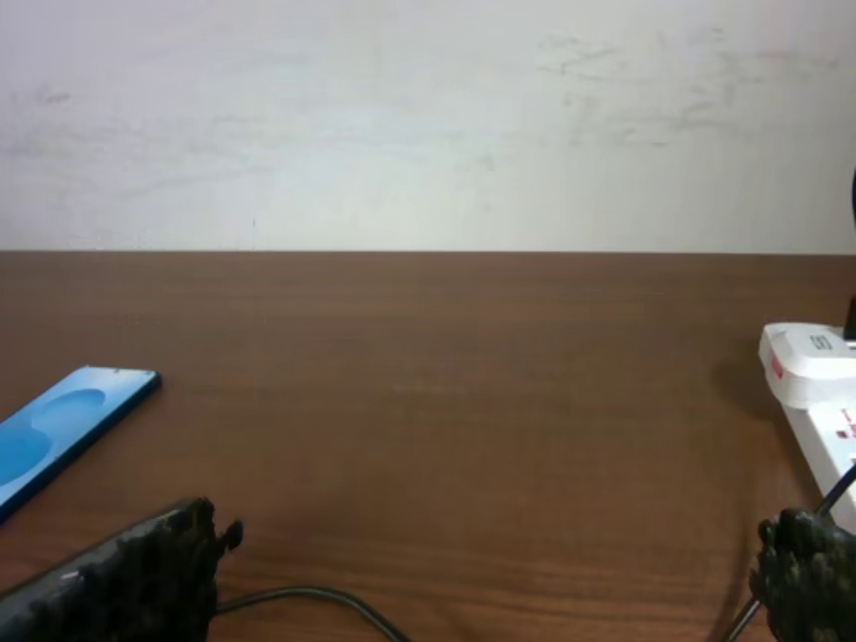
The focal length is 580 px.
How far do the fingertips need to slide left or right to match up with the white adapter at (833,377)?
[a] left by 194 mm [b] right by 194 mm
Answer: b
how much distance between gripper fingers and the phone at (13,460)
[a] 182 mm [b] 401 mm [c] 270 mm
Answer: b
Estimate how much forward motion is left before the fingertips draw level with the white adapter at (833,377).
[a] 818 mm [b] 528 mm [c] 220 mm [d] 341 mm
Answer: c
